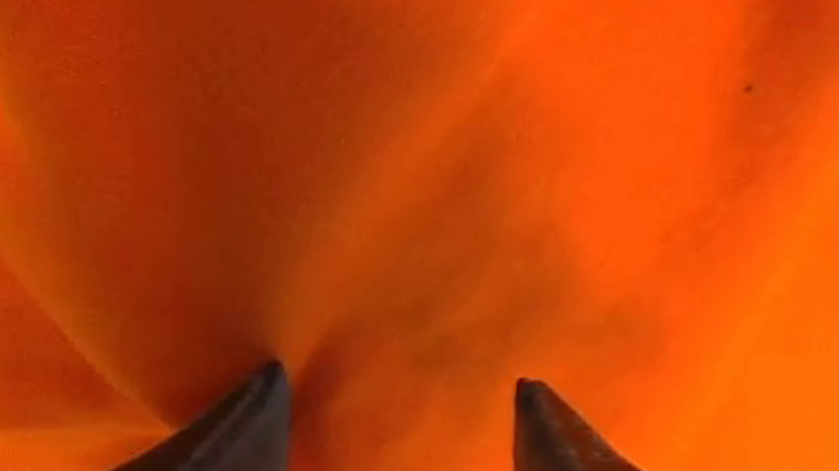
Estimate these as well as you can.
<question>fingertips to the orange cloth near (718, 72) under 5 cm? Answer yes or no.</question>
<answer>no</answer>
